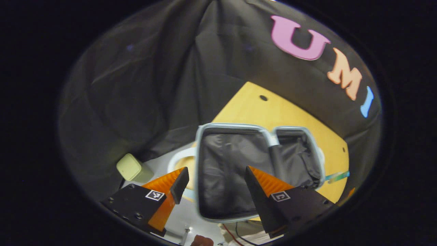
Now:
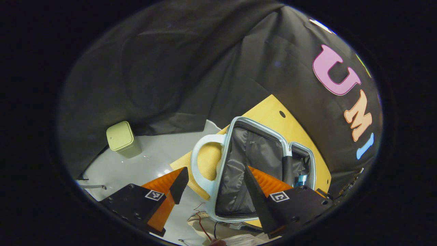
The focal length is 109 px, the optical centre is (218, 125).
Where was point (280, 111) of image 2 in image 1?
[260, 96]
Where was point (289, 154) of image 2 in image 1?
[275, 143]
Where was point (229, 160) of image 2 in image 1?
[206, 169]
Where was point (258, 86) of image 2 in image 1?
[231, 79]
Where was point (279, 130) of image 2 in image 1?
[262, 117]
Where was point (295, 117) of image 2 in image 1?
[280, 95]
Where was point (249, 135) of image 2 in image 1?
[223, 138]
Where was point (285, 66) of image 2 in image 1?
[247, 49]
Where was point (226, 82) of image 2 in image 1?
[200, 86]
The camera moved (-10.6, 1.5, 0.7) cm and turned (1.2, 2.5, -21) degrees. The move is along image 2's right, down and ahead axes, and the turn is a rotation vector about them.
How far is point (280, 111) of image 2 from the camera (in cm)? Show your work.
In image 1: (260, 96)
Lens distortion: too large to triangulate
Estimated depth ~ 57.9 cm
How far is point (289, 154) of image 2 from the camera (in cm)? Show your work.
In image 1: (275, 143)
Lens distortion: too large to triangulate
Estimated depth ~ 28.9 cm
